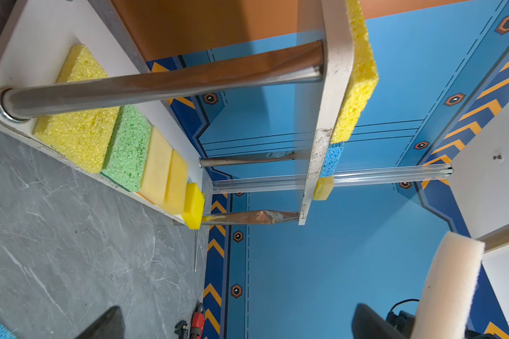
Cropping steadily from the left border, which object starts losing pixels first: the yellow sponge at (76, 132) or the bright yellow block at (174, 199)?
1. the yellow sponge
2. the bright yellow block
1.
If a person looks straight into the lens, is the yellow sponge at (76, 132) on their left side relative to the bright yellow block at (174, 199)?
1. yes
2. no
2.
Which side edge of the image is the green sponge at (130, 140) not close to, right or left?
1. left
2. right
2.
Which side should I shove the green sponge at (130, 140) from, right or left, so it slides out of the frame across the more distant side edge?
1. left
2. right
1.
